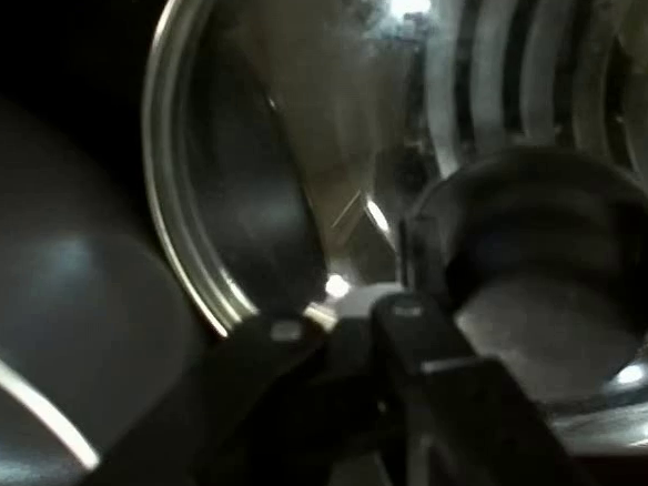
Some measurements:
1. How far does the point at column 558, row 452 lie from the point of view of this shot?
roughly 8.7 cm
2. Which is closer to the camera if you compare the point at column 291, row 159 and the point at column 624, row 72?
the point at column 624, row 72
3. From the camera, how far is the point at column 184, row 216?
roughly 22.5 cm
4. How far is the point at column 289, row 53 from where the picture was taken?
roughly 20.3 cm
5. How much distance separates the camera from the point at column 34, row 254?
roughly 18.3 cm
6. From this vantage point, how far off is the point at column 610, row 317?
roughly 15.1 cm
